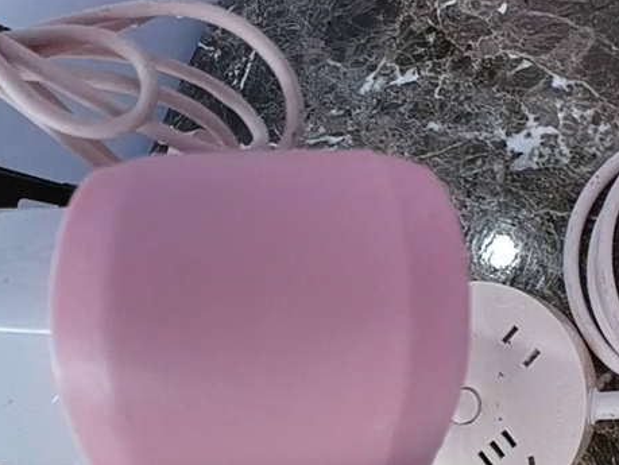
[INFO] lens-to-point at <612, 116> distance: 17cm
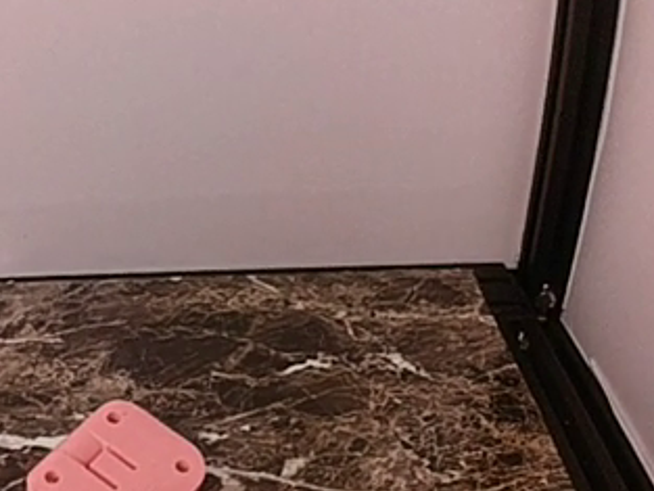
[INFO] lens-to-point at <209, 178> distance: 45cm
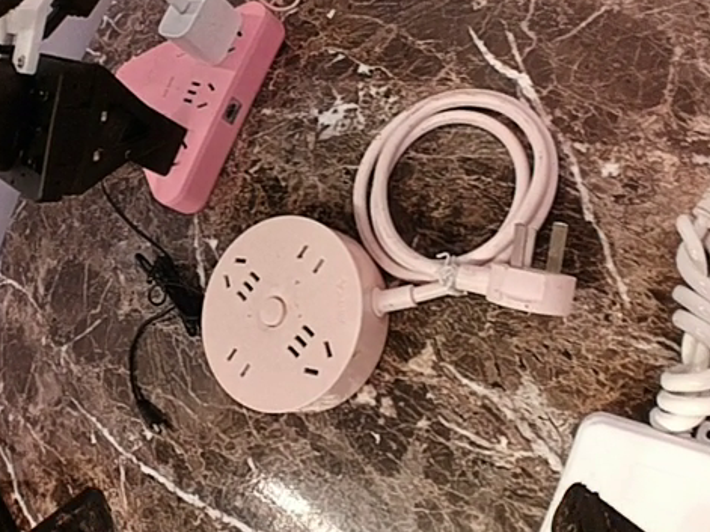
[INFO] lens-to-point at <522, 392> distance: 22cm
